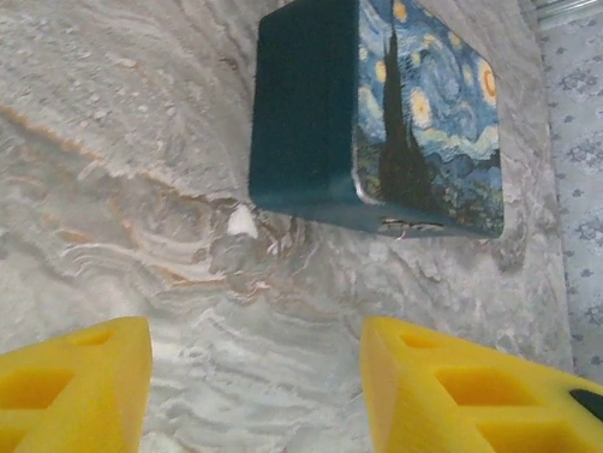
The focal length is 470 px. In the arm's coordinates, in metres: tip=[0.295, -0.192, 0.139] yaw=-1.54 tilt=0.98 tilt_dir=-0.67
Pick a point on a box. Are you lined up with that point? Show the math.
Box: pixel (423, 105)
Going straight down, the gripper lands at: (33, 312)
Offset right in the image ≈ 0.171 m
Offset up in the image ≈ 0.108 m
Image right, in the arm's axes = (cos(yaw), sin(yaw)) = (cos(-1.54), sin(-1.54)) = (0.031, -1.000)
Image up, in the arm's axes = (-sin(yaw), cos(yaw)) = (1.000, 0.031)
Move = offset right · image right + offset up · image up = 0.171 · (0.031, -1.000) + 0.108 · (1.000, 0.031) = (0.113, -0.168) m
Target = tip + move = (0.295, -0.192) + (0.113, -0.168) = (0.408, -0.360) m
Length of the move = √(0.113² + (-0.168)²) = 0.202 m
Lined up (within 0.02 m)? 0.202 ≥ 0.02, so no
